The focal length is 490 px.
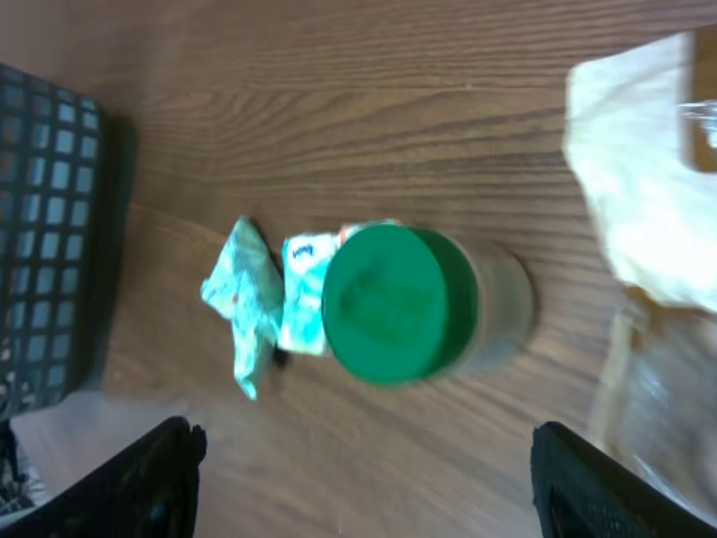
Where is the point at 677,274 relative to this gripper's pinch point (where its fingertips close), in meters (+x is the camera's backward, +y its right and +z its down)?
(-0.064, 0.105, -0.033)

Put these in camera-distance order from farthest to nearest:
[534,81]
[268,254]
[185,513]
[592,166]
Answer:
[268,254] → [534,81] → [592,166] → [185,513]

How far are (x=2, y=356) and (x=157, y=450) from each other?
53.1 centimetres

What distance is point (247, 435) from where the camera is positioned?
0.385 meters

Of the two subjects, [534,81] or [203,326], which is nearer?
[534,81]

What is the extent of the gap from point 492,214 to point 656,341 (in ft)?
0.372

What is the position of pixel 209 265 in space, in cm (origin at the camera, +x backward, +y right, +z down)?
(-43.8, -13.2, -0.3)

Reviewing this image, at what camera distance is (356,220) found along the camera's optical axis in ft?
1.055

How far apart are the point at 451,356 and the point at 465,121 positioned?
147 millimetres

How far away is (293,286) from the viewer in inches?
12.42

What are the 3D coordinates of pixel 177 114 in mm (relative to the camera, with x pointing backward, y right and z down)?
(-500, -185, -158)

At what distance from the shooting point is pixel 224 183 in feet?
1.415

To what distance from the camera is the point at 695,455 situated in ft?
0.505

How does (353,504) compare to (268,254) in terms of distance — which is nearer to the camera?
(353,504)

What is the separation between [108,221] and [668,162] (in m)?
0.548

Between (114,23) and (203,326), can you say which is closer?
(203,326)

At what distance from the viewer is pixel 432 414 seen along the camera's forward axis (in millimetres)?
272

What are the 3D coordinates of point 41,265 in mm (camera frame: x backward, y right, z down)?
(-501, -322, -4)

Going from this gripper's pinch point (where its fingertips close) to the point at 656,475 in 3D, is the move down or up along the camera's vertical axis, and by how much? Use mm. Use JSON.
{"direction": "down", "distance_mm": 37}

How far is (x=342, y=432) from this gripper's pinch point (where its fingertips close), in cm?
23.4

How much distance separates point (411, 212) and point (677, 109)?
0.153 meters

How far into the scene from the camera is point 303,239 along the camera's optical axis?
31.6 cm

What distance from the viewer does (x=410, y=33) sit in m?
0.302

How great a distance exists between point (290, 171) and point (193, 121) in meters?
0.168

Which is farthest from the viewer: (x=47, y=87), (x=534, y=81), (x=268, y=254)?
(x=47, y=87)

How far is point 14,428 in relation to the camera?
2.620ft

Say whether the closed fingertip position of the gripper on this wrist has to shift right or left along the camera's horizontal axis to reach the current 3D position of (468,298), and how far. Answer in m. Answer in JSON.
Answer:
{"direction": "right", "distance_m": 0.039}
